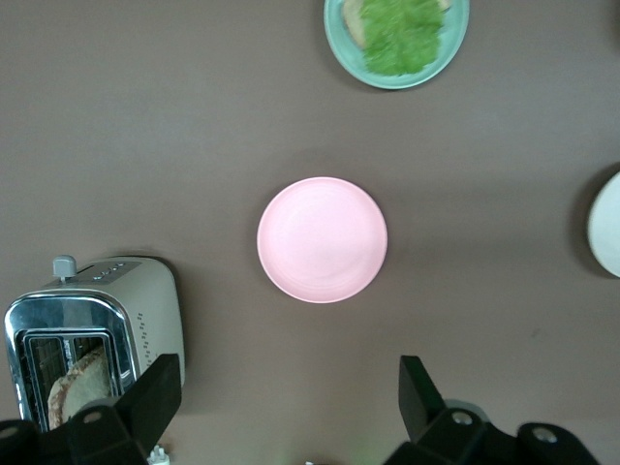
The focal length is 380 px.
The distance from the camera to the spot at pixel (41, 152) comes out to 568 millimetres.
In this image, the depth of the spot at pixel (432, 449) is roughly 88 millimetres.
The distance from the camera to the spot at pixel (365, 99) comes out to 561 millimetres.
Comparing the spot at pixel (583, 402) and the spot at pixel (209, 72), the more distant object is the spot at pixel (583, 402).
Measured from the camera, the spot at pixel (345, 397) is 663 millimetres away.
